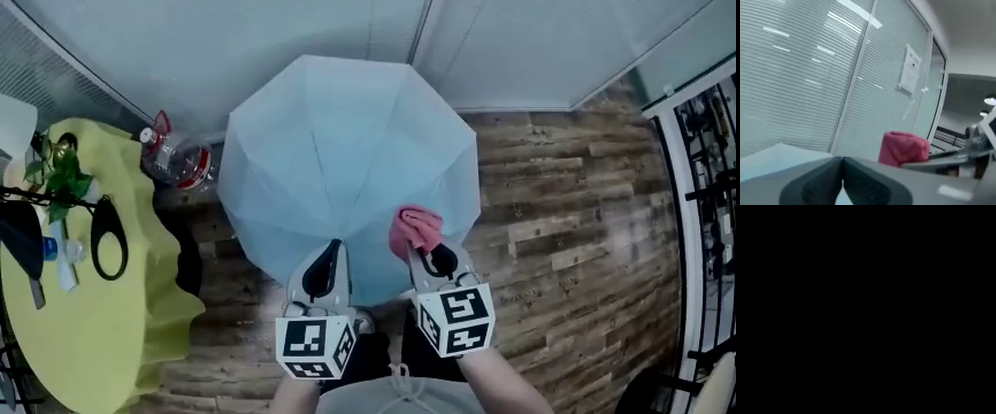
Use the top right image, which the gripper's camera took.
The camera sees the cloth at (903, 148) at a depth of 6.3 inches.
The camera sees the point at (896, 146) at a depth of 6.5 inches.
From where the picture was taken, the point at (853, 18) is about 30.2 inches away.
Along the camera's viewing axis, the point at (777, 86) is 20.2 inches out.
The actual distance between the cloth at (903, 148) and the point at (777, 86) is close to 28.4 inches.
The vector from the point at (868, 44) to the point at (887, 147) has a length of 36.7 inches.
